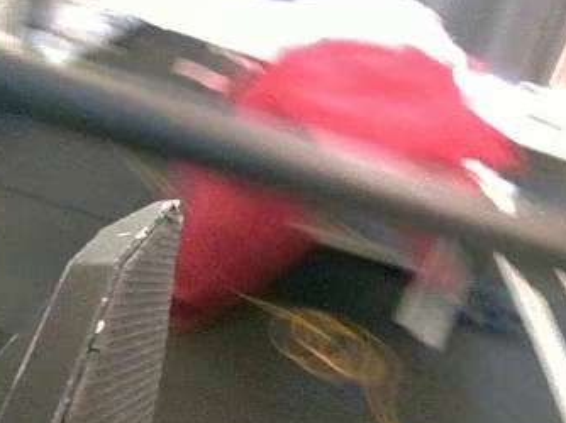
Q: What's the range from the camera to the point at (68, 374)?
a. 3.0 inches b. 1.8 inches
A: a.
Q: From this vantage point, how far off is the point at (34, 354)?
a. 1.6 inches b. 3.2 inches c. 0.8 inches
A: b.
Q: Quick one: depth of the point at (90, 288)?
a. 3.4 inches b. 11.2 inches c. 6.2 inches d. 20.2 inches
A: a.
Q: Kindly provide the distance between the point at (158, 351) and the point at (68, 374).
a. 0.5 inches b. 3.8 inches c. 2.0 inches d. 1.0 inches
A: d.
Q: What's the z-distance of the point at (133, 408) from the camera?
a. 3.6 inches b. 7.1 inches
A: a.
Q: how far apart the point at (133, 408) and the point at (90, 288)
Use inches.
A: 0.7 inches
